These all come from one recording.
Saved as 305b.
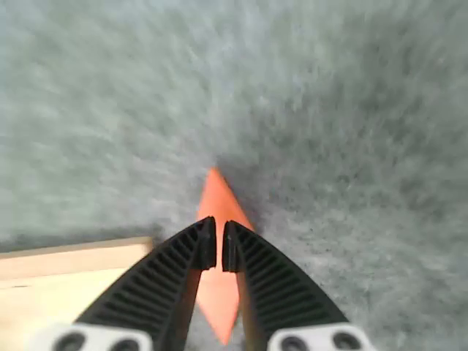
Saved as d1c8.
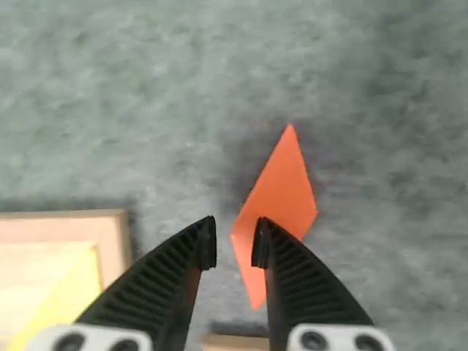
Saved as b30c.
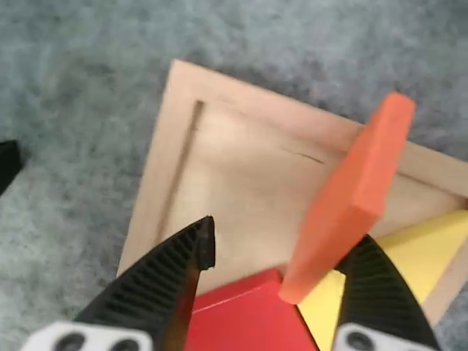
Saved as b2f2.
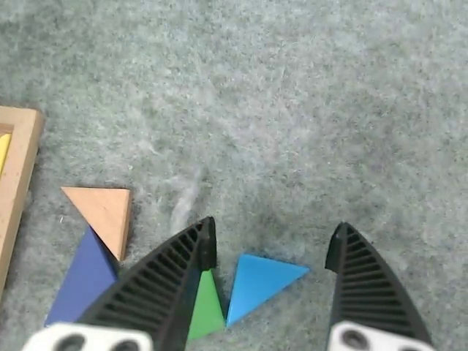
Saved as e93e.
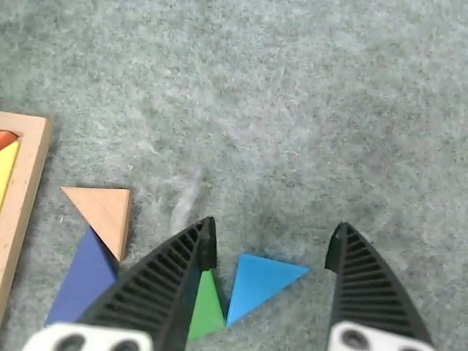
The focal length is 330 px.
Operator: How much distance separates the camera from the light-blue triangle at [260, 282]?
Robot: Its depth is about 168 millimeters.
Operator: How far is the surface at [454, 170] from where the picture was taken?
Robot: Depth: 195 millimeters.
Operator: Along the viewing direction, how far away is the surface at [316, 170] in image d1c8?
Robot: Maybe 127 millimeters.
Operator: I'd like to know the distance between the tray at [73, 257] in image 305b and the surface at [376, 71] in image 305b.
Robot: Best guess: 157 millimeters.
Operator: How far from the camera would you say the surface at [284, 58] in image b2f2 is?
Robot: I'd estimate 206 millimeters.
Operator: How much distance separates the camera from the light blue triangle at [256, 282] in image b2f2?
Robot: It's about 164 millimeters away.
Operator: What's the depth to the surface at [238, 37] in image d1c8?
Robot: 120 millimeters or so.
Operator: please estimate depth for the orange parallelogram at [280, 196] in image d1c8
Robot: Estimated at 126 millimeters.
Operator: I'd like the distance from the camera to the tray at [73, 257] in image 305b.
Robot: I'd estimate 157 millimeters.
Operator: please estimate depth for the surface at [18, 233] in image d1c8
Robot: I'd say 139 millimeters.
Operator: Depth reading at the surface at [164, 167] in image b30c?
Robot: The camera is 125 millimeters from the surface at [164, 167] in image b30c.
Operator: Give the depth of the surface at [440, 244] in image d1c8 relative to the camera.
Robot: Looks like 128 millimeters.
